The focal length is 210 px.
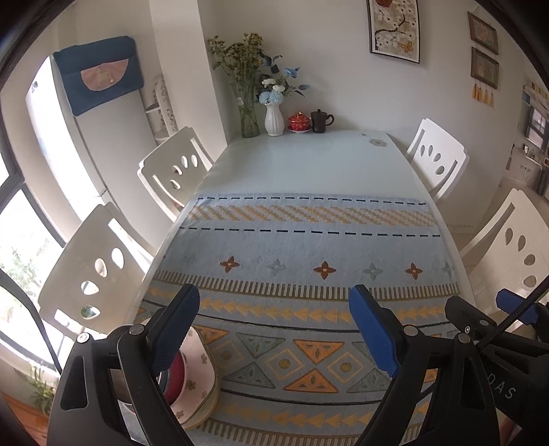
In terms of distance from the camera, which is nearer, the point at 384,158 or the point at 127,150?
the point at 384,158

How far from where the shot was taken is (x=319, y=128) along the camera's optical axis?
90.7 cm

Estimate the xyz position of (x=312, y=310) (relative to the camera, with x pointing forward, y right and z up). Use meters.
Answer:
(0.353, 0.072, -0.144)

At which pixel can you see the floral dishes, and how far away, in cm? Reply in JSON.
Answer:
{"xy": [197, 374], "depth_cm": 24.8}

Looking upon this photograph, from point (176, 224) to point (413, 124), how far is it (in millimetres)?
1174

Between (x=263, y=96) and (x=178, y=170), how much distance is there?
0.48 meters

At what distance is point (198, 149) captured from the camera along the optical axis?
823 millimetres

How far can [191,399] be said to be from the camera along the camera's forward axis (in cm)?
21.3

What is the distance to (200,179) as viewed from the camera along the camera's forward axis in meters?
0.81

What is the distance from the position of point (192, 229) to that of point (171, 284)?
169mm

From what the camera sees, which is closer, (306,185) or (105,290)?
(105,290)

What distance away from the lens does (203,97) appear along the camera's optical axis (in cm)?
75.9

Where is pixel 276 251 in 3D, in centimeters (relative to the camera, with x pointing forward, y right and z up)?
(45.8, 0.8, -4.9)

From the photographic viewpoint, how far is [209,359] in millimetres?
263

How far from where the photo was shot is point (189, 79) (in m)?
0.69

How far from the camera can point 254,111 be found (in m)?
0.90

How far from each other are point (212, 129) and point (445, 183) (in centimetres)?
99.1

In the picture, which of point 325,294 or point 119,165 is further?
point 119,165
